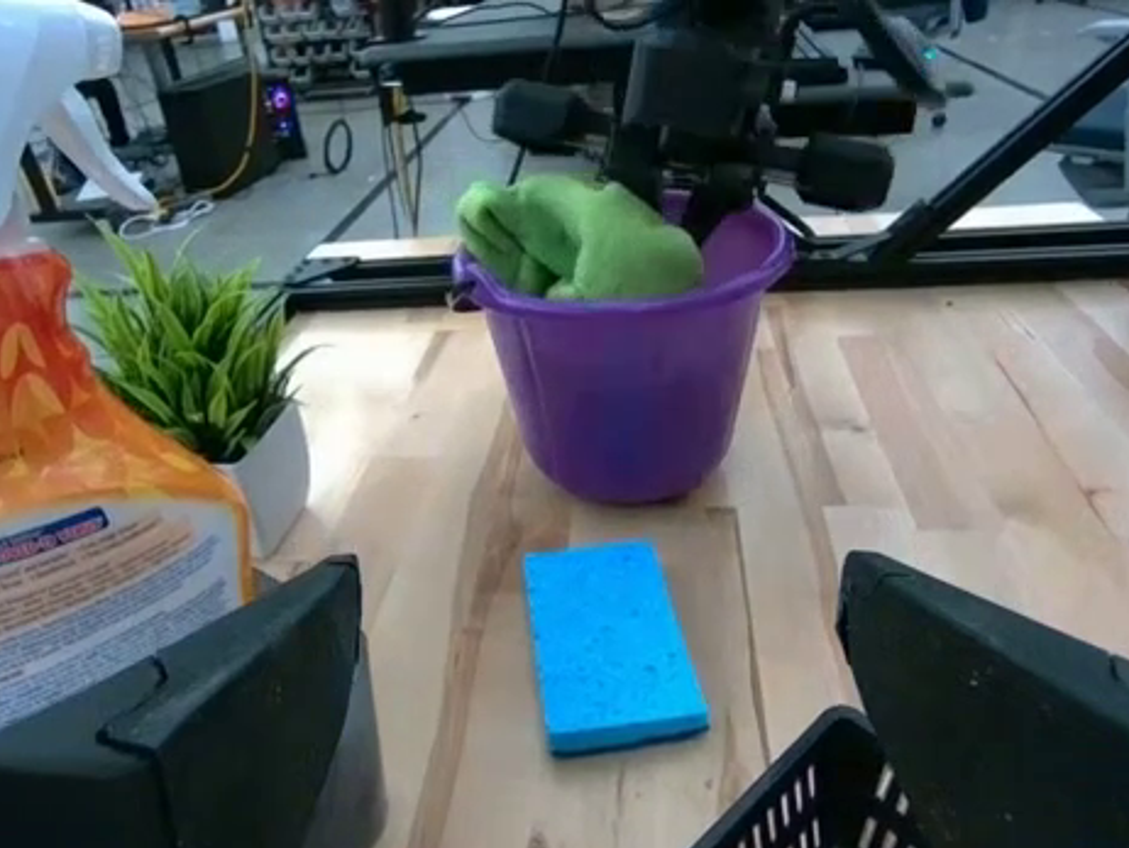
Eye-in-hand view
Measure the straight-line distance from the green cloth located at (x=575, y=233) to the blue sponge located at (x=614, y=641). I need it in inches.
7.2 in.

Before I do anything, I need to know how wide the blue sponge located at (x=614, y=641) is. I need it in inches.
2.5 in.

